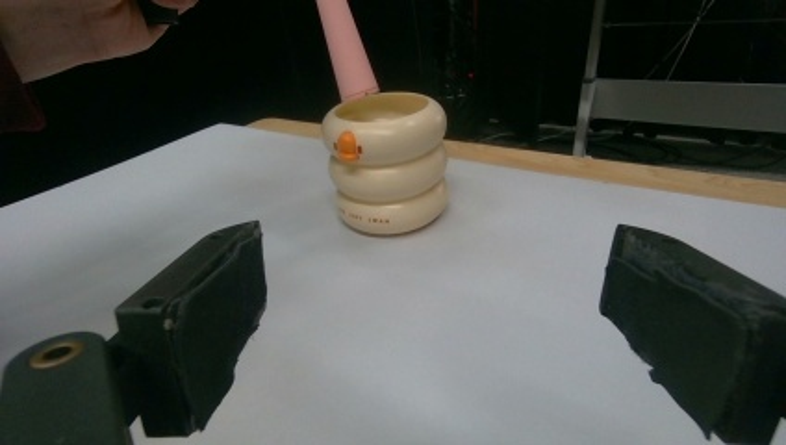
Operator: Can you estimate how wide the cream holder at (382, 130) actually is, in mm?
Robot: About 95 millimetres.
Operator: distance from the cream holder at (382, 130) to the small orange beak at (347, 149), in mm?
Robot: About 29 millimetres.
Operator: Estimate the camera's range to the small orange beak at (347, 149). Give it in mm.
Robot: About 297 millimetres.
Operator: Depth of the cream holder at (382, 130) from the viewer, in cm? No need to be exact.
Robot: About 29 centimetres.
